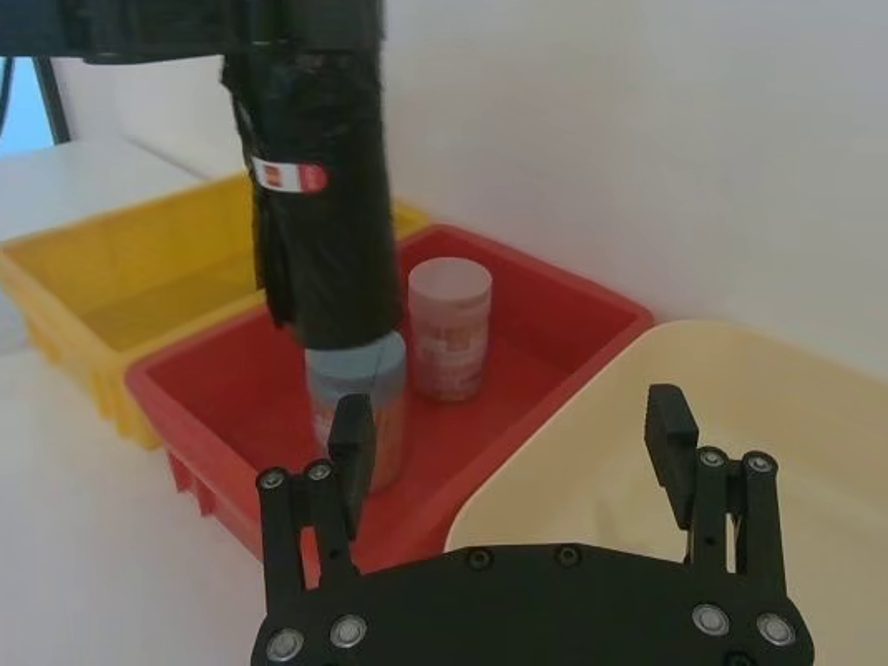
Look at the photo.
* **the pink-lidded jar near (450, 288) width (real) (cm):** 4.6
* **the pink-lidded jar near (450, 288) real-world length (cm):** 8.9
